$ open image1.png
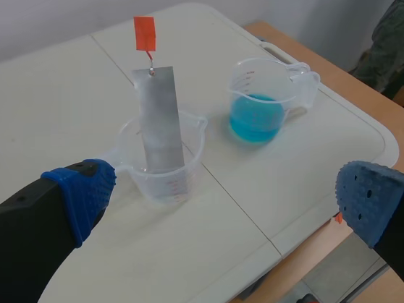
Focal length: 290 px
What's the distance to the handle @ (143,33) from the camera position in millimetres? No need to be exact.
about 293 millimetres
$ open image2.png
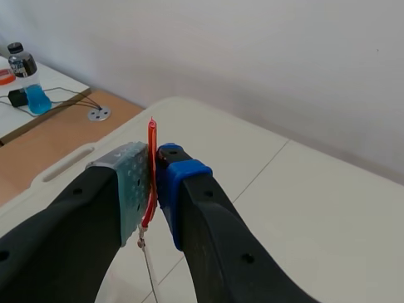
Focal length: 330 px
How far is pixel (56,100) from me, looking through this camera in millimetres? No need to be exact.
about 1057 millimetres
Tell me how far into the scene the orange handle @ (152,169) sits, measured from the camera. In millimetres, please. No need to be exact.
about 127 millimetres
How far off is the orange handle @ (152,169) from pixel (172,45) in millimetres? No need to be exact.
about 727 millimetres
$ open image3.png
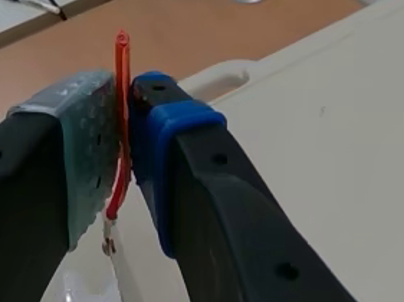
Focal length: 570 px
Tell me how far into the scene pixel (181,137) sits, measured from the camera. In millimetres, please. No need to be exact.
about 100 millimetres
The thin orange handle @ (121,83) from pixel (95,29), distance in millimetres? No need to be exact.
about 747 millimetres
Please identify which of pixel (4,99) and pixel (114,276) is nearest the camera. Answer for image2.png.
pixel (114,276)
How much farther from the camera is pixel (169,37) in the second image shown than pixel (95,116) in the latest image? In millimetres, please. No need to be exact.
674 millimetres
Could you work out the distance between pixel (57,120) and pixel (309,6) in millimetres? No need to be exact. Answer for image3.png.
about 774 millimetres
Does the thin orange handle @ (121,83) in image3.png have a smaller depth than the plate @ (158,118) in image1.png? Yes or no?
yes
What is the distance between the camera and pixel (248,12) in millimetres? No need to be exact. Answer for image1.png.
about 1028 millimetres
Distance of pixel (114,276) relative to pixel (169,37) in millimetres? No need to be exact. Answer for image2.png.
about 586 millimetres
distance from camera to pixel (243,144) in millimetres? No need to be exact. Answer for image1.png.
about 408 millimetres
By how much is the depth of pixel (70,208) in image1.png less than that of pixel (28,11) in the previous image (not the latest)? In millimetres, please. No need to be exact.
1034 millimetres
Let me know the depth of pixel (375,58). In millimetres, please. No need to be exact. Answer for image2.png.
about 541 millimetres
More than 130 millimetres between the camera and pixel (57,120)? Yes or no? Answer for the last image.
no
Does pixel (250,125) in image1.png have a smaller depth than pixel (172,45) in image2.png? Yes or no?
yes
